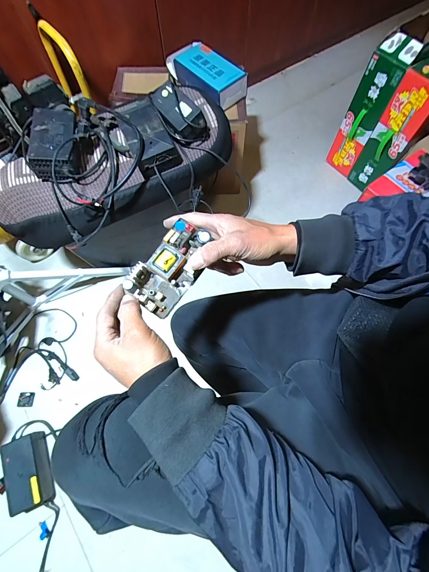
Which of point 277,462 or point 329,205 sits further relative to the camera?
point 329,205

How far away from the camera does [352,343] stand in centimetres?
34.4

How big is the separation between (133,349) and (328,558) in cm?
23.4

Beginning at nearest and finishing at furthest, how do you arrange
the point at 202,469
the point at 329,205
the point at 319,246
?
the point at 202,469 < the point at 319,246 < the point at 329,205

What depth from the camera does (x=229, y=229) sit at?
34.5 centimetres

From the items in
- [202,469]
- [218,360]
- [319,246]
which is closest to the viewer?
[202,469]

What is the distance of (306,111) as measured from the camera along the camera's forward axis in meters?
1.318

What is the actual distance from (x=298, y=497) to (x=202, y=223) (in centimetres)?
31.2

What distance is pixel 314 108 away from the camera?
4.378ft

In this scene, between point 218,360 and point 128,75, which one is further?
point 128,75

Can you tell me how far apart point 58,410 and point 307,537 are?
783 mm

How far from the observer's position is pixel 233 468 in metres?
0.232

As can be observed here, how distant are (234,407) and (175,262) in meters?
0.184

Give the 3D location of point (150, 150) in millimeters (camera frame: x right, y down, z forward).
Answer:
(-140, -296, 593)

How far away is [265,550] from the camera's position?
214 mm

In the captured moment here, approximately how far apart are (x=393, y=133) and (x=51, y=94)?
101.1 centimetres

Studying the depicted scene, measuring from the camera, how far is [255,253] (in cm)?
33.0

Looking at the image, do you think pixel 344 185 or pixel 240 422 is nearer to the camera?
pixel 240 422

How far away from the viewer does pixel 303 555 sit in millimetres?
211

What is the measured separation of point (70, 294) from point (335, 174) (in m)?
1.127

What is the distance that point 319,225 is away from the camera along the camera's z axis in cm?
34.8

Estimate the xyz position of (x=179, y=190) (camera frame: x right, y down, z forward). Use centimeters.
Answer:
(-8.5, -23.5, 66.4)

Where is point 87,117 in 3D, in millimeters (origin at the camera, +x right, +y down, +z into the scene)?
(-309, -411, 659)
